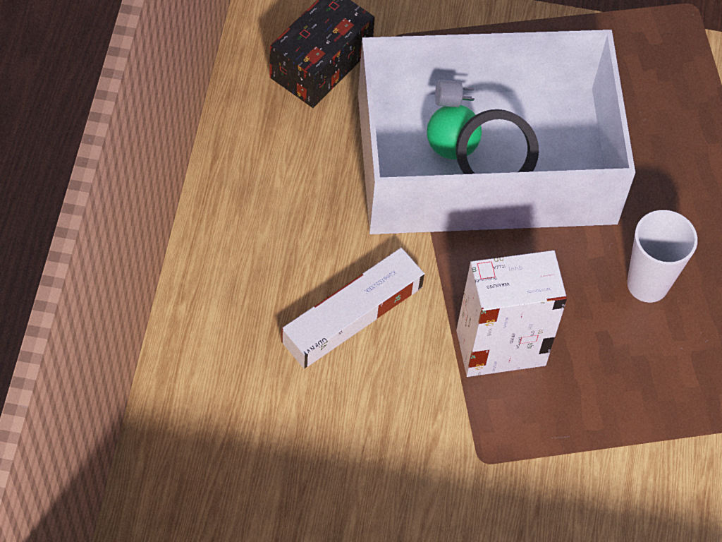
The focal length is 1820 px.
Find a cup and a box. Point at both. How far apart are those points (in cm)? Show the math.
Cup: at (662, 245), depth: about 212.6 cm
Box: at (352, 308), depth: about 208.4 cm
Offset in the image plane: about 36.9 cm
Depth offset = 212.6 - 208.4 = 4.2 cm
Distance = sqrt(offset in the image plane^2 + depth offset^2) = sqrt(36.9^2 + 4.2^2) = 37.1 cm
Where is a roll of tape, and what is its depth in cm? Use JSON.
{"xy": [486, 118], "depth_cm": 214.5}
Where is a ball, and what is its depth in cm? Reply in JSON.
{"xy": [450, 130], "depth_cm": 217.1}
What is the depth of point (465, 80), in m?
2.244
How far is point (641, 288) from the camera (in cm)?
211.8
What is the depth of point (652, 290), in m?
2.112
